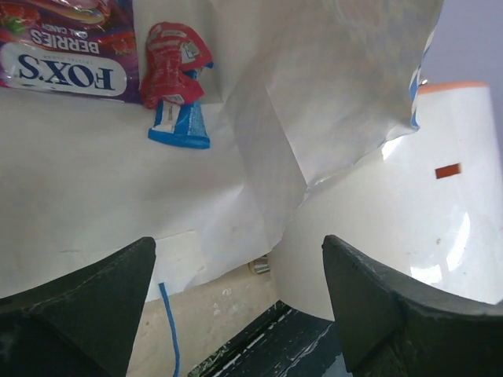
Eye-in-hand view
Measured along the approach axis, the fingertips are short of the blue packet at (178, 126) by 192 millimetres.
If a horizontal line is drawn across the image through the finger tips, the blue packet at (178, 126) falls above it.
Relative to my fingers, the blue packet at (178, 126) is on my left.
